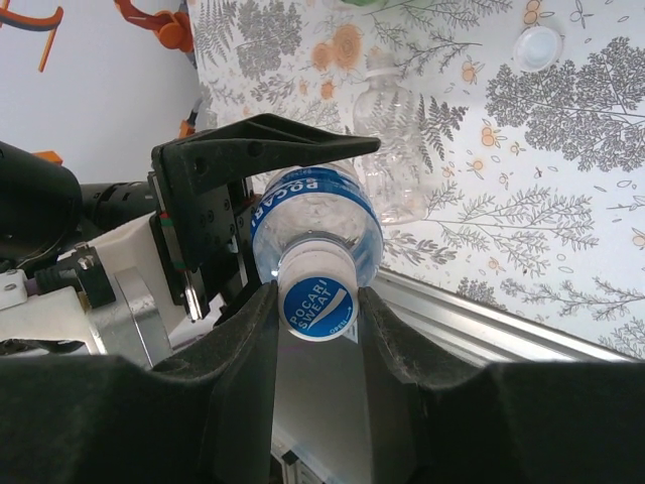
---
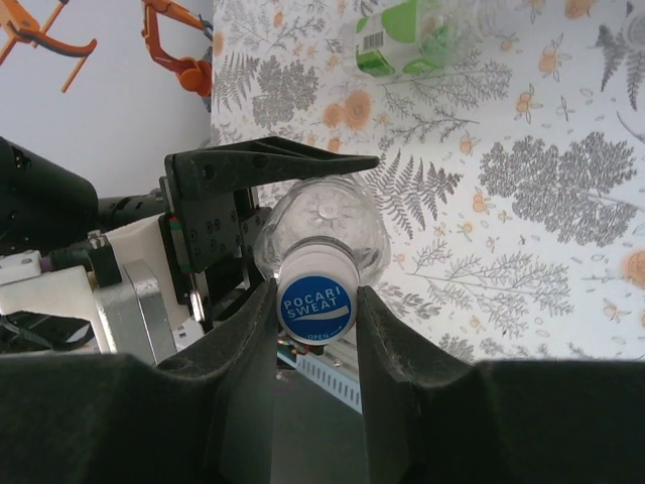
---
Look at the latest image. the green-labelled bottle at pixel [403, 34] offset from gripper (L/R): Right 7 centimeters.
